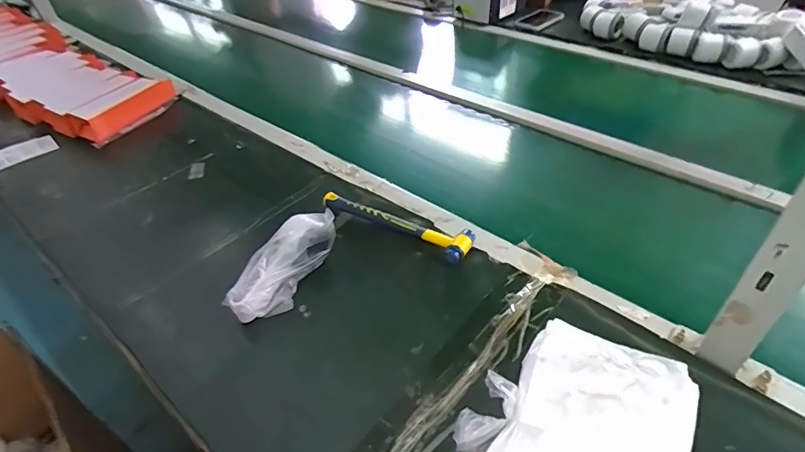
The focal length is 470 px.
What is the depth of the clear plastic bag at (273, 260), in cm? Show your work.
Opposite edges: (325, 208), (247, 322)
True size across the line of sight ~ 18.2 cm
Apparent size = sqrt((325 - 247)**2 + (322 - 208)**2) = 138 px
Depth = focal length * true size / apparent size = 470 * 18.2 / 138 = 62.0 cm
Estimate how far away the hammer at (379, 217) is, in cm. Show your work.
Opposite edges: (325, 204), (473, 246)
True size across the line of sight ~ 22.9 cm
Apparent size = sqrt((473 - 325)**2 + (246 - 204)**2) = 154 px
Depth = focal length * true size / apparent size = 470 * 22.9 / 154 = 69.9 cm
